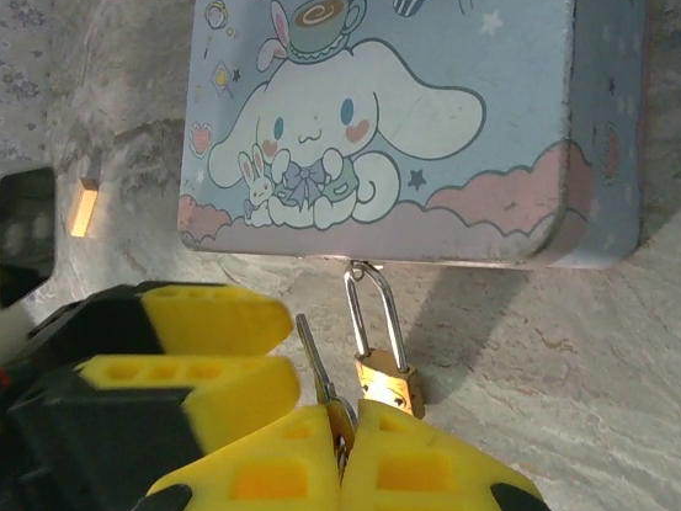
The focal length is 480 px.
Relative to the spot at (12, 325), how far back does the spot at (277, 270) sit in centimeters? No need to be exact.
12
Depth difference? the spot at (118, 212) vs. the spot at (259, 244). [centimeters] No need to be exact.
30
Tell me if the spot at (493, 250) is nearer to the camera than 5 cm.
no
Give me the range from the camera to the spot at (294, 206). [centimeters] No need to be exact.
16
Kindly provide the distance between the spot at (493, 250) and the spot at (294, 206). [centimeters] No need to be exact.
7
